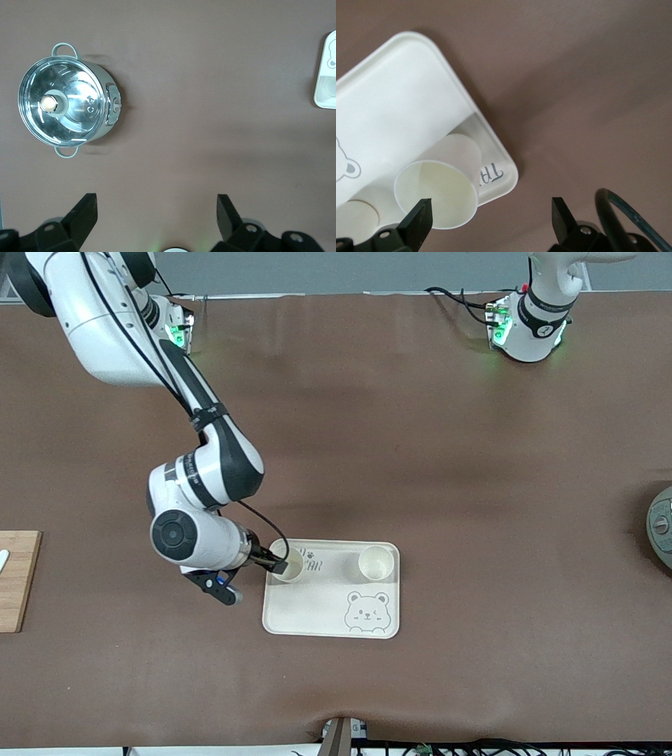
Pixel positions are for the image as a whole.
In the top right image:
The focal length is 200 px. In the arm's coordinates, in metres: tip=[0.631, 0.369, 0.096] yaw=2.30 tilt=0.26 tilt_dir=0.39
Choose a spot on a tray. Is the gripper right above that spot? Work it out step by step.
Tray: pixel (394, 110)
Where the gripper would land: (501, 150)
Offset right in the picture ≈ -0.127 m
Offset up in the picture ≈ 0.048 m
Picture right, in the arm's axes = (cos(yaw), sin(yaw)) = (cos(2.30), sin(2.30)) = (-0.666, 0.746)
Picture up, in the arm's axes = (-sin(yaw), cos(yaw)) = (-0.746, -0.666)
Move = offset right × picture right + offset up × picture up = -0.127 × (-0.666, 0.746) + 0.048 × (-0.746, -0.666) = (0.049, -0.127) m
New position = tip + move = (0.631, 0.369) + (0.049, -0.127) = (0.680, 0.242) m
Length of the move = √(0.049² + (-0.127)²) = 0.136 m
Lined up (within 0.02 m)? 0.136 ≥ 0.02, so no
